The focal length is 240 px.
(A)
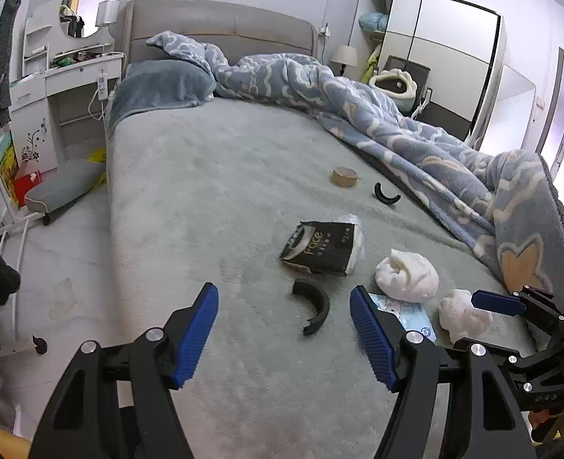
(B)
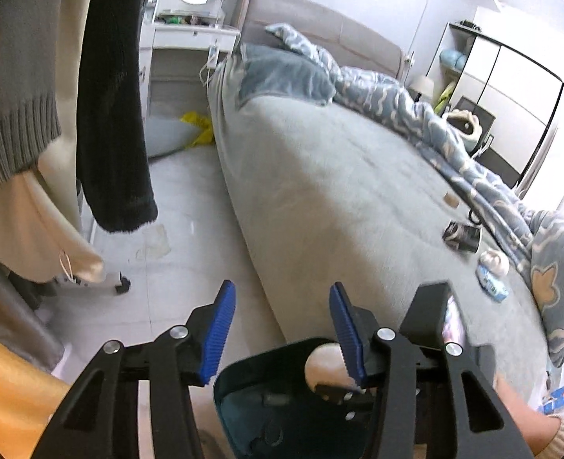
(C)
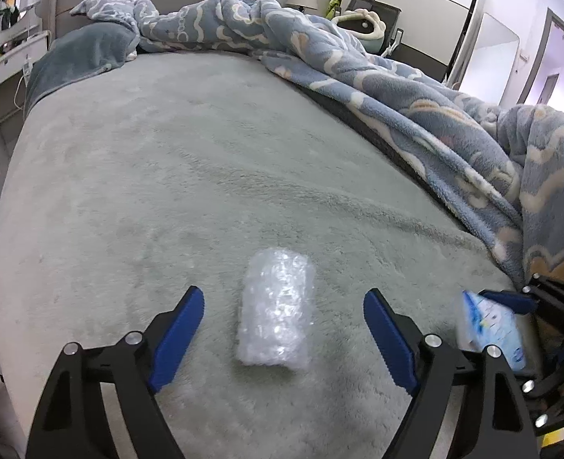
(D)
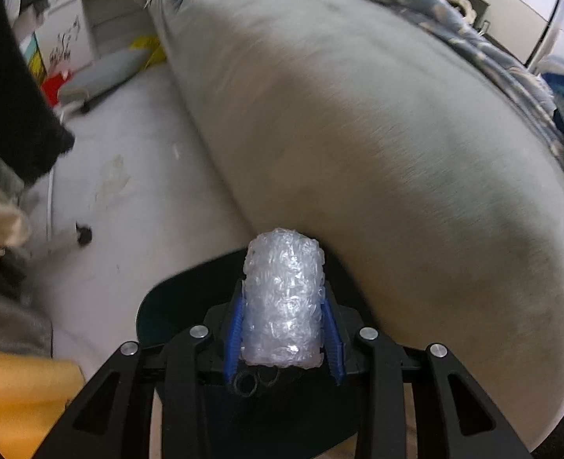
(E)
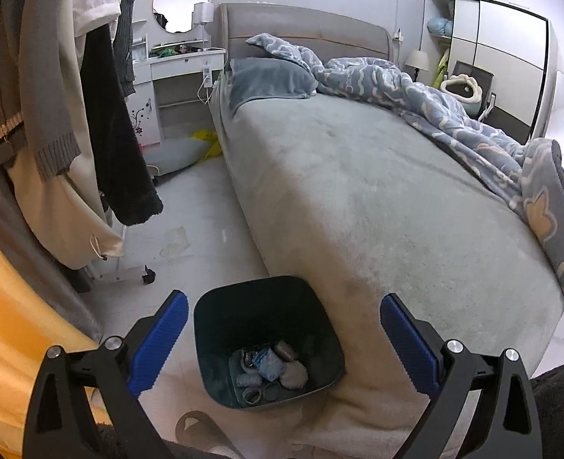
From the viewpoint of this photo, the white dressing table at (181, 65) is 115.7 cm away.
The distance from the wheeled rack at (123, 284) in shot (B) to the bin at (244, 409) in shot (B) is 44.7 cm.
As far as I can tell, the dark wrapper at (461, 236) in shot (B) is 34.7 cm from the camera.
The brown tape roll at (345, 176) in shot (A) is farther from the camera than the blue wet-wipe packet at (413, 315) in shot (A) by 20.6 cm.
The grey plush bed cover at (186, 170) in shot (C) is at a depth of 19.9 cm.
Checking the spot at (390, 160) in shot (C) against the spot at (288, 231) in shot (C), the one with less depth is the spot at (288, 231) in shot (C).
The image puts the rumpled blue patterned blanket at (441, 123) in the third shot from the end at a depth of 24.7 cm.
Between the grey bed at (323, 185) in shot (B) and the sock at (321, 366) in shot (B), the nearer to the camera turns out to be the sock.
